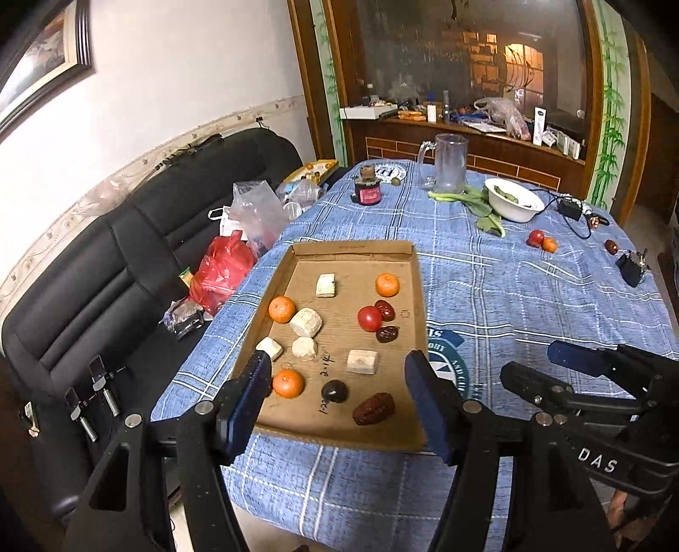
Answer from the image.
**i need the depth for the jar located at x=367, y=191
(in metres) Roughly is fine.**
0.55 m

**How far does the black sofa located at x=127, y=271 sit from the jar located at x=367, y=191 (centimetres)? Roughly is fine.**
93 cm

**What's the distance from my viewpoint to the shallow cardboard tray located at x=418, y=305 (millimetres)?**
327 mm

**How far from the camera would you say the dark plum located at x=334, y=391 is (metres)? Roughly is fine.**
0.25 m

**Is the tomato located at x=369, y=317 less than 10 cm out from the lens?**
nope

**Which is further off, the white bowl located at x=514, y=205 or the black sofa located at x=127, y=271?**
the black sofa

